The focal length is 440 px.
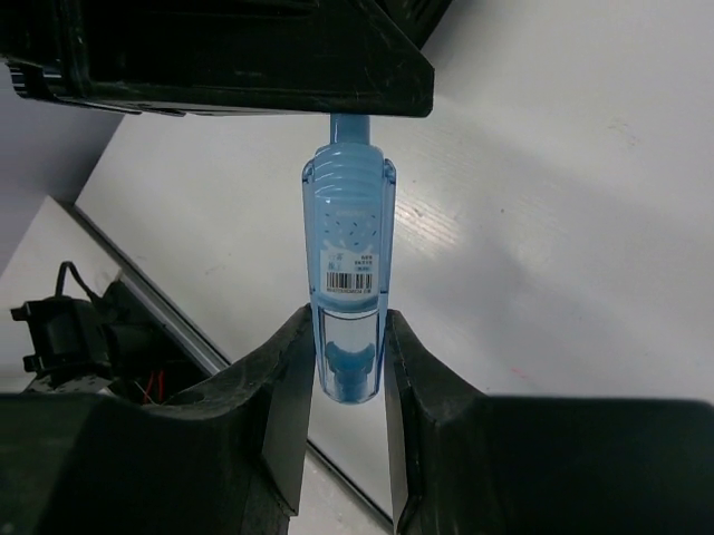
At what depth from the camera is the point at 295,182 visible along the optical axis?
46.9 centimetres

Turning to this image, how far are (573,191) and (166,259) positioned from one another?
448mm

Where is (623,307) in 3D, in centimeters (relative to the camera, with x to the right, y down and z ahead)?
(20.0, 3.3, 33.9)

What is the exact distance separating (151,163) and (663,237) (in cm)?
56.2

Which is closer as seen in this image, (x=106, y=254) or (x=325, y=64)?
(x=325, y=64)

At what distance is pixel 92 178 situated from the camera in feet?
1.963

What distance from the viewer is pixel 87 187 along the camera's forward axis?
23.62 inches

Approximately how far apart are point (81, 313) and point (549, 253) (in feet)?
1.402

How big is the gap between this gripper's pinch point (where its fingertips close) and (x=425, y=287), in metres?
0.258

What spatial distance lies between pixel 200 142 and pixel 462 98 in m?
0.315

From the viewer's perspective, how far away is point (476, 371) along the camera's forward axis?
14.71 inches

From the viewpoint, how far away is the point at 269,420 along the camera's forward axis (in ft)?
0.278

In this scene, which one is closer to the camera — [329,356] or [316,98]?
[316,98]

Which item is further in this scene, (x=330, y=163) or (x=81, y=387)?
(x=81, y=387)

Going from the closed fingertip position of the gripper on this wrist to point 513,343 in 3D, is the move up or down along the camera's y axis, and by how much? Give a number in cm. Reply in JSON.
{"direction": "down", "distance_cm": 4.8}

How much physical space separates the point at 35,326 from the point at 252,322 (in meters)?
0.189

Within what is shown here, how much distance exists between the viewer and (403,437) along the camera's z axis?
0.291 ft

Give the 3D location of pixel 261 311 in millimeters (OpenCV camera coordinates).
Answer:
(-111, 50, 464)

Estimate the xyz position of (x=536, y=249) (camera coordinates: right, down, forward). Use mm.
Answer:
(143, -13, 369)

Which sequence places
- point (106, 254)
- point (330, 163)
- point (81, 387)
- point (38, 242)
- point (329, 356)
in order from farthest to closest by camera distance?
1. point (38, 242)
2. point (106, 254)
3. point (81, 387)
4. point (329, 356)
5. point (330, 163)

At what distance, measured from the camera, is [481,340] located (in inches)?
14.80

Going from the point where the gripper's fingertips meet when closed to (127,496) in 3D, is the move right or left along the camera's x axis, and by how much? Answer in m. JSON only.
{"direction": "left", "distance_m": 0.017}

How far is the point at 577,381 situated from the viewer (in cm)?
34.4

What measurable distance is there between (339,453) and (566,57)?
413 millimetres

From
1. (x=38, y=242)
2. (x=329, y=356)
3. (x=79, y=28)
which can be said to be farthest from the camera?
(x=38, y=242)

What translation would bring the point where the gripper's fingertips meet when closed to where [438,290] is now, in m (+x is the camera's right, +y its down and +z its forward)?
(0.071, 0.004, 0.246)

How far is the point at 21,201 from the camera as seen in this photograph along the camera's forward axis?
591 millimetres
